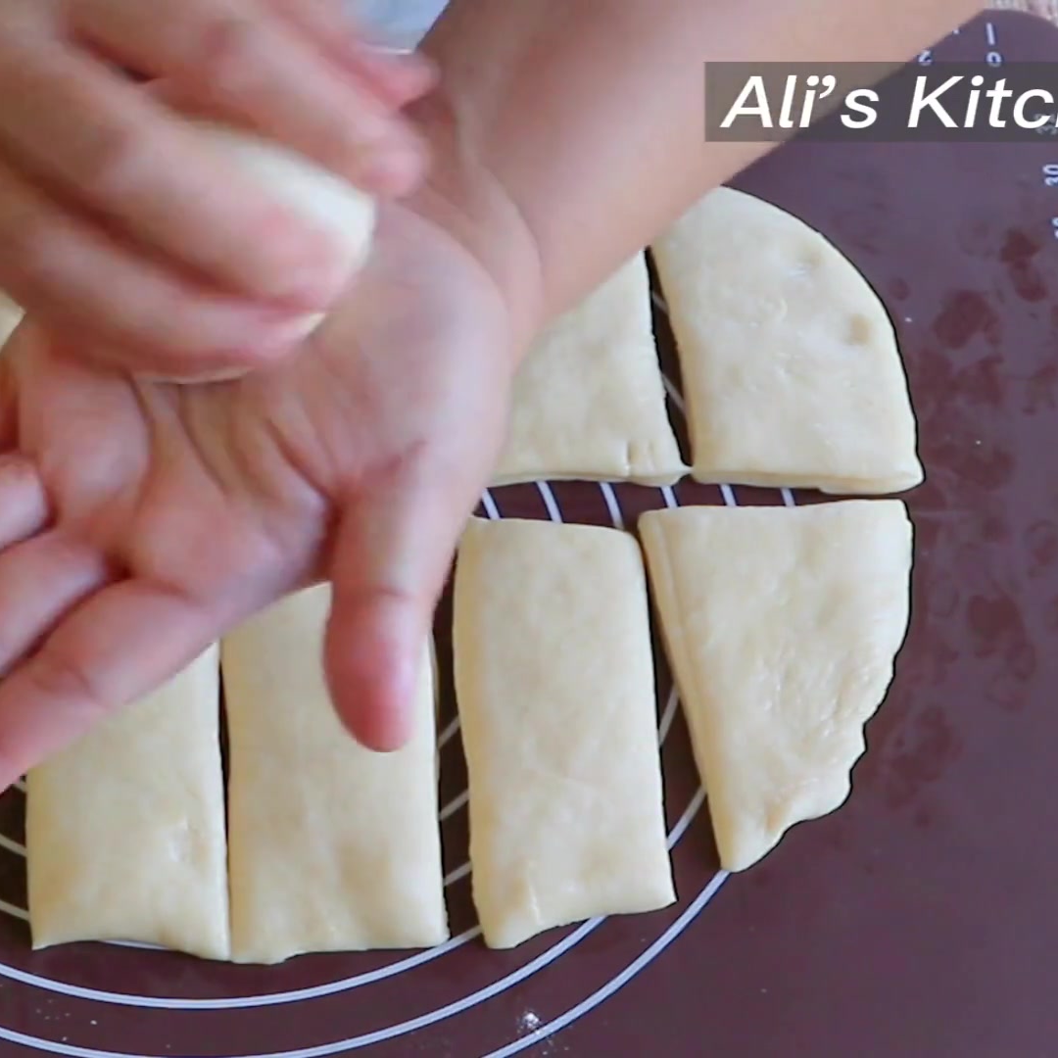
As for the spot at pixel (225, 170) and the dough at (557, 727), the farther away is the dough at (557, 727).
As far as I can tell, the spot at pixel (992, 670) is fifty-three centimetres from the camera.
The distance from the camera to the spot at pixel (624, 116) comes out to forty-eight centimetres.
